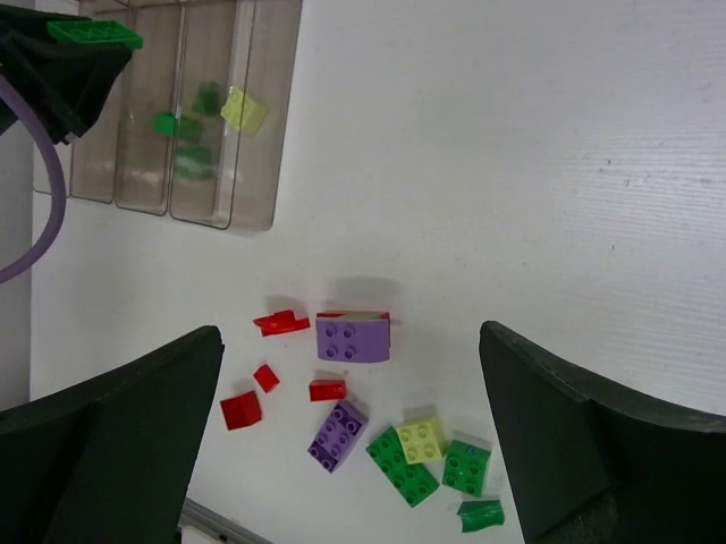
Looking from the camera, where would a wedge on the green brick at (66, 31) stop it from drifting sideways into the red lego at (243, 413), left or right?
right

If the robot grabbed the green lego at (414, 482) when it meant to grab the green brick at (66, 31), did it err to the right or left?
right

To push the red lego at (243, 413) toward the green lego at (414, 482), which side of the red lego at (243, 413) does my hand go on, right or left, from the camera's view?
left

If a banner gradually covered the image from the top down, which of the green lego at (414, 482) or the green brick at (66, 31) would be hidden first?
the green brick

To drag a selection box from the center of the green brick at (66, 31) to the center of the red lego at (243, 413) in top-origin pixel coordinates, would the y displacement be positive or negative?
positive

